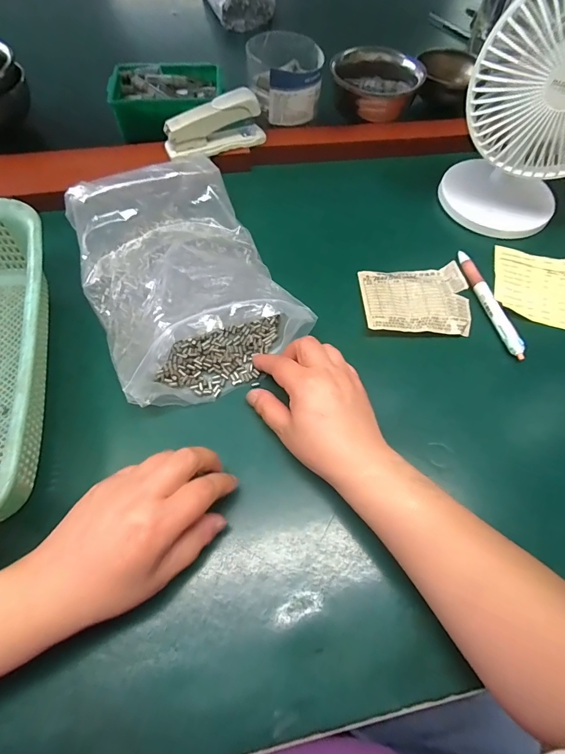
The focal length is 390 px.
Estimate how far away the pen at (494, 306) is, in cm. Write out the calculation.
Edges: (458, 252), (523, 359)
True size across the view ≈ 13.2 cm
Size in the image = √((523 − 458)² + (359 − 252)²) = 125 px
Depth = focal length × true size / size in the image = 390 × 13.2 / 125 = 41.2 cm
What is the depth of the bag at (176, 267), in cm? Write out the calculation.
Edges: (142, 167), (230, 391)
True size across the view ≈ 22.9 cm
Size in the image = √((230 − 142)² + (391 − 167)²) = 241 px
Depth = focal length × true size / size in the image = 390 × 22.9 / 241 = 37.1 cm
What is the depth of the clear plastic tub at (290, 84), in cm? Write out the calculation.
Edges: (283, 30), (283, 127)
True size across the view ≈ 12.9 cm
Size in the image = 127 − 30 = 97 px
Depth = focal length × true size / size in the image = 390 × 12.9 / 97 = 51.9 cm
